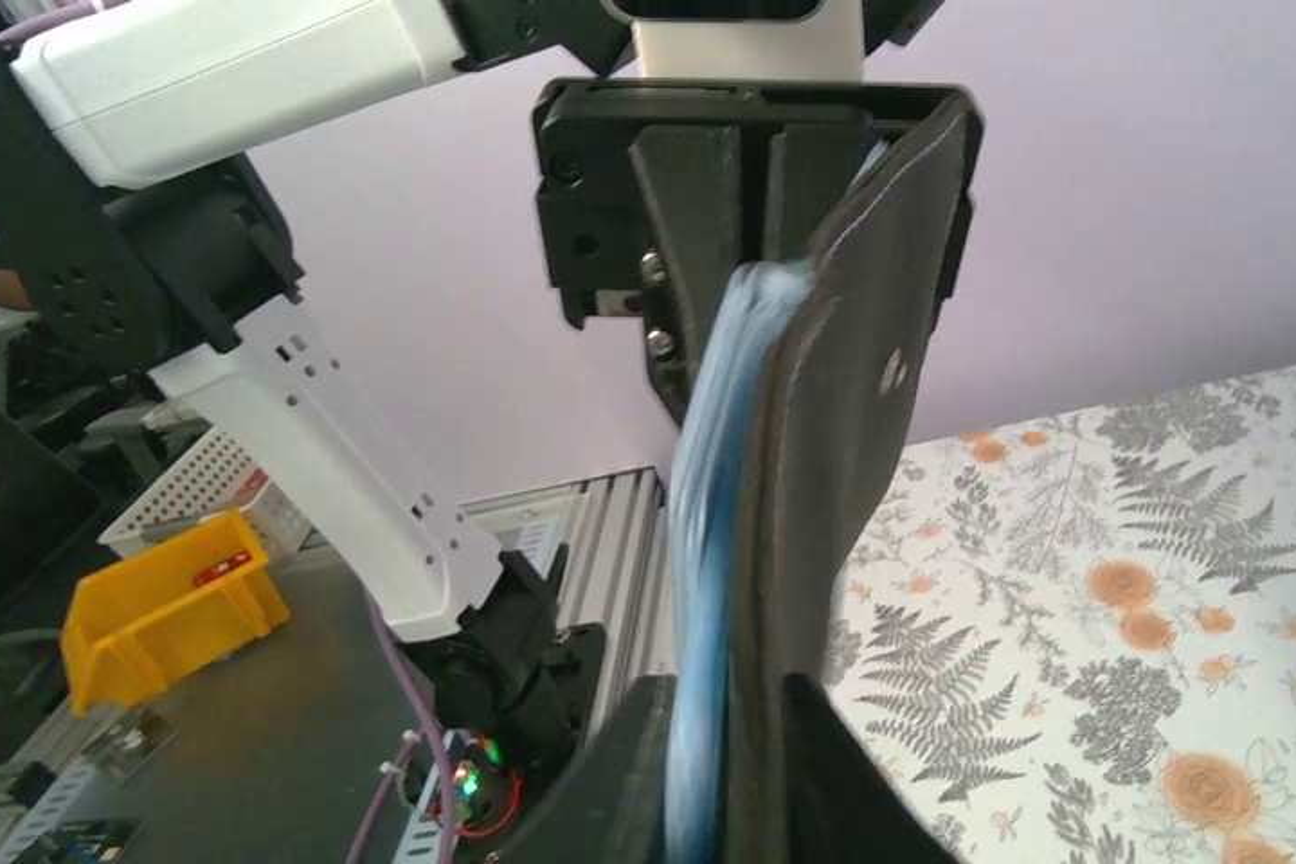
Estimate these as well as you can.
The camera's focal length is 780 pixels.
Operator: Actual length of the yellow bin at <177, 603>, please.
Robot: 19.6 cm
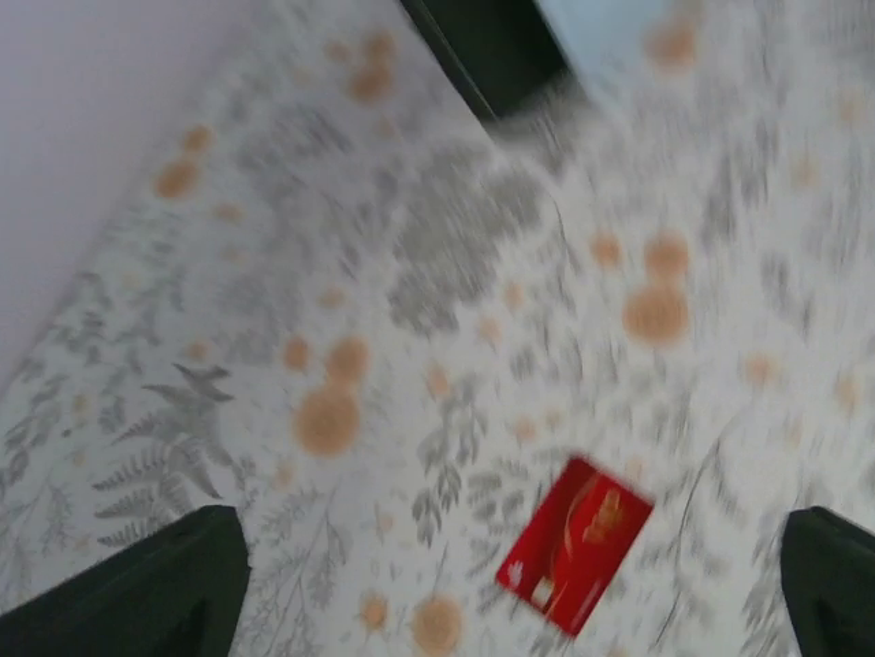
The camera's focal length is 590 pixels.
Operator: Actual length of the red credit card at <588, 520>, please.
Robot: 8.1 cm
